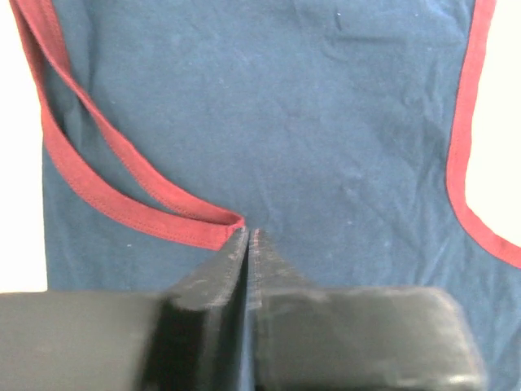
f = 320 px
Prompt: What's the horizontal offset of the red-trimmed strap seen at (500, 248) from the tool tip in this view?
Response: Close to 21.1 centimetres to the right.

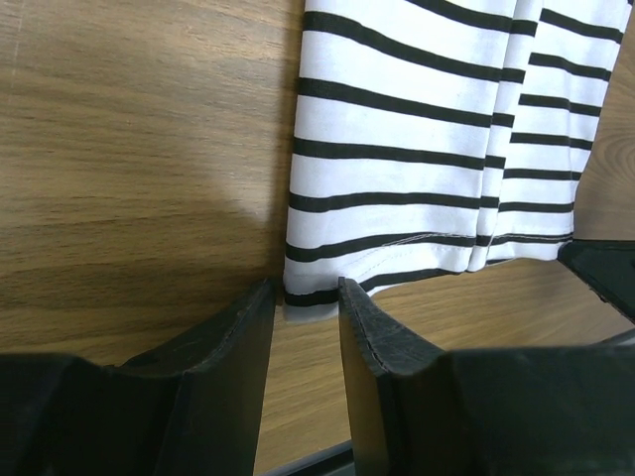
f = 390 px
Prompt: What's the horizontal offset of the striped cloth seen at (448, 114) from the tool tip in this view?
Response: Close to 6.0 centimetres to the right.

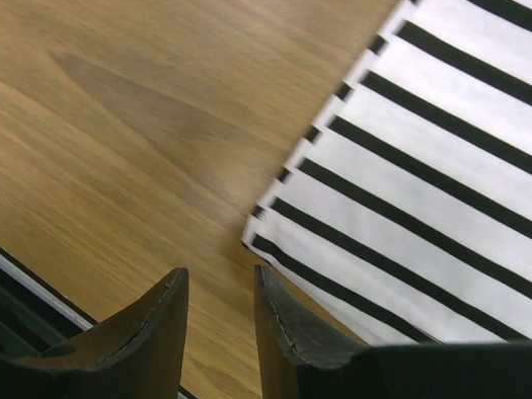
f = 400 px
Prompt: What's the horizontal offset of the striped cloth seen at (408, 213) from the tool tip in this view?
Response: Close to 7.2 centimetres to the right.

